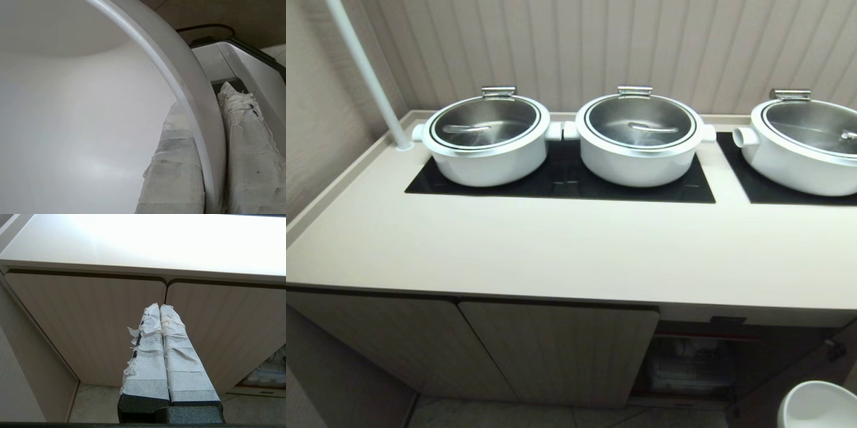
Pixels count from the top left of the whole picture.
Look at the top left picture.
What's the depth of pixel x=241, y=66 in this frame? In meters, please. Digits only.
0.844
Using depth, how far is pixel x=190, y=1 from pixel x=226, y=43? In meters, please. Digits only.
0.287
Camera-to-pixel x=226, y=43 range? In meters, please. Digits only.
0.865
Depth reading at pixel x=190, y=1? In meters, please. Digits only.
1.092
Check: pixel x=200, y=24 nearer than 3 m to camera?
Yes
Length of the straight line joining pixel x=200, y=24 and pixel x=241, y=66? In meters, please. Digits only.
0.306
